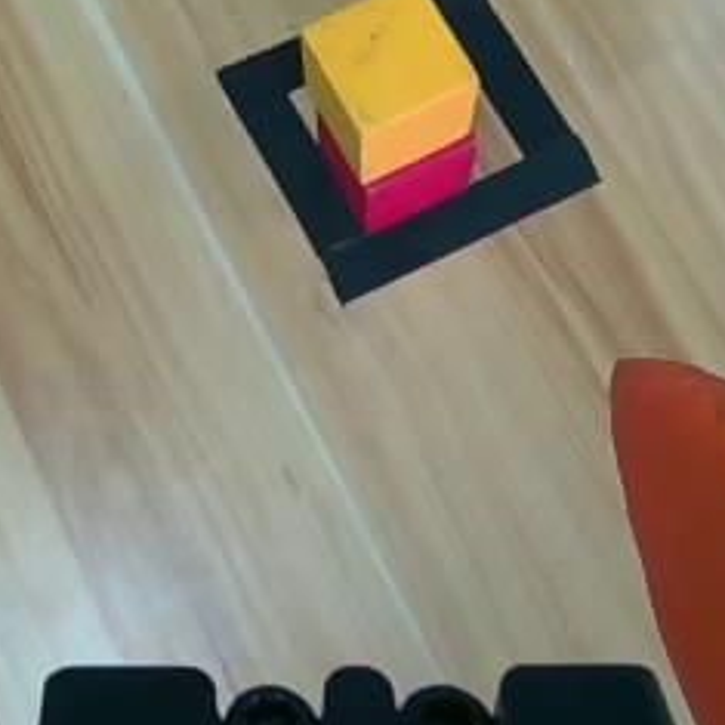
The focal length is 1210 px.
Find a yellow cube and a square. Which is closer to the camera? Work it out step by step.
Yellow cube: pixel (390, 78), depth ≈ 35.8 cm
Square: pixel (553, 171), depth ≈ 42.8 cm
Comparison: 35.8 < 42.8
Answer: yellow cube
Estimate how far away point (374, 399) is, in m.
0.412
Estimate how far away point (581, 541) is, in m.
0.394
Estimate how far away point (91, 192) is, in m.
0.441
